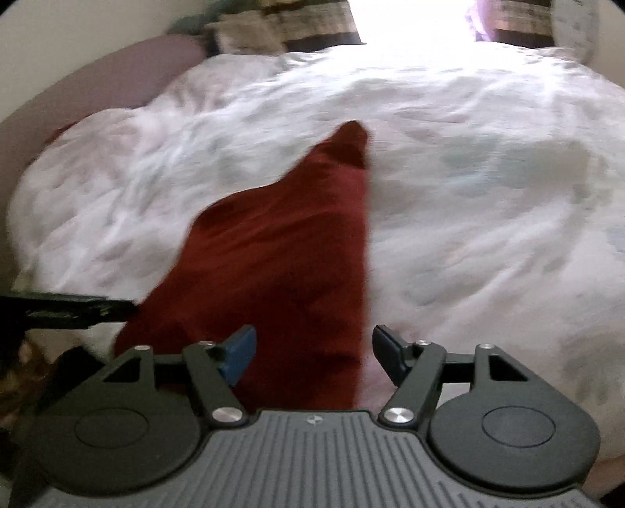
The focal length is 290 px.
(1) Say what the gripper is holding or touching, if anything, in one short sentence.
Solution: The gripper doesn't appear to be holding anything.
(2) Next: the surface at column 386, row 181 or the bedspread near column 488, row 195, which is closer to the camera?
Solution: The bedspread near column 488, row 195
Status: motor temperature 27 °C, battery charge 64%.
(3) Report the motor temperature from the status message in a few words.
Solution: 27 °C
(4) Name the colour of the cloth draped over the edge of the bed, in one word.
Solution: Red
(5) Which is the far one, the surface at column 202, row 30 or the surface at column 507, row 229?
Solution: The surface at column 202, row 30
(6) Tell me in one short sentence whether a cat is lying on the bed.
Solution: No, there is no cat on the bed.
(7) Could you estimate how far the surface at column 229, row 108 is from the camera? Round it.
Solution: Around 35 in
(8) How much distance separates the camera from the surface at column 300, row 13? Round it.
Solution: Around 57 in
